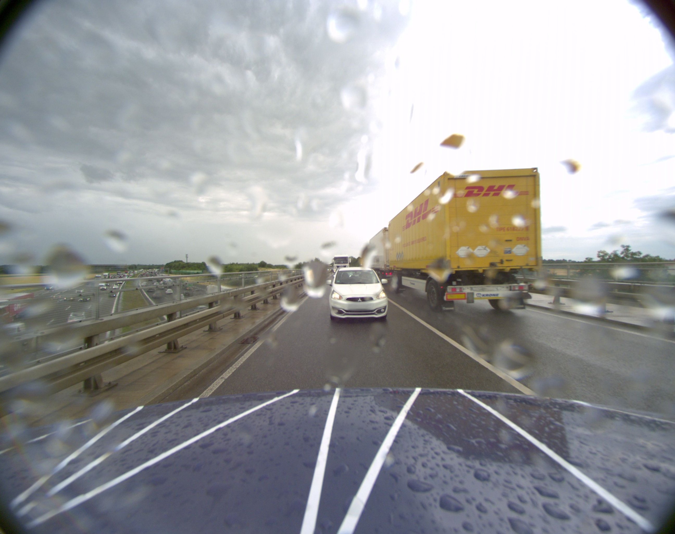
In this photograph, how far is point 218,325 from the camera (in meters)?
5.14

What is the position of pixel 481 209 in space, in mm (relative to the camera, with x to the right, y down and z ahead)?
(2783, -1174, 4616)

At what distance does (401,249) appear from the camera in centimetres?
1092

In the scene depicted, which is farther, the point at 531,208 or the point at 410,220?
the point at 410,220

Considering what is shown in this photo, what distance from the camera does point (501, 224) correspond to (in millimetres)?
4201

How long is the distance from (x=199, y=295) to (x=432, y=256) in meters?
65.3

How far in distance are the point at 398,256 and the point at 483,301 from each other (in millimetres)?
8389

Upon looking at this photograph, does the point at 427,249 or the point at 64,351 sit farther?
the point at 427,249

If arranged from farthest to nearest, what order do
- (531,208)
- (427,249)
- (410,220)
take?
(410,220) → (427,249) → (531,208)

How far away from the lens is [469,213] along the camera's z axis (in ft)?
16.6

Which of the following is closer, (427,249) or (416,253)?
(427,249)

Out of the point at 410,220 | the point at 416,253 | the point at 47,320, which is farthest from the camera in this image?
the point at 47,320

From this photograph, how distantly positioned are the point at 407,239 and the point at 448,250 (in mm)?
3767

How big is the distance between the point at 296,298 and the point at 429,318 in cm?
687

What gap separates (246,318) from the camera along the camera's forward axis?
7574 mm

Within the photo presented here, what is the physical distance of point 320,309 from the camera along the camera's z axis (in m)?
9.09

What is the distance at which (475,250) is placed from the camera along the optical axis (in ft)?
15.9

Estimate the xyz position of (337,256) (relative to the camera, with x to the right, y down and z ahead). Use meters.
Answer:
(-0.15, -2.10, 37.44)

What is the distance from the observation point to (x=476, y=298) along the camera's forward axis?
4.92 metres

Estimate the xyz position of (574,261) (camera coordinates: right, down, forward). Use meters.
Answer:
(4.35, -0.15, 4.38)

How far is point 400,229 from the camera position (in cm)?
1089

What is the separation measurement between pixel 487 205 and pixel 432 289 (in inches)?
151

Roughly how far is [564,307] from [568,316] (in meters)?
0.20
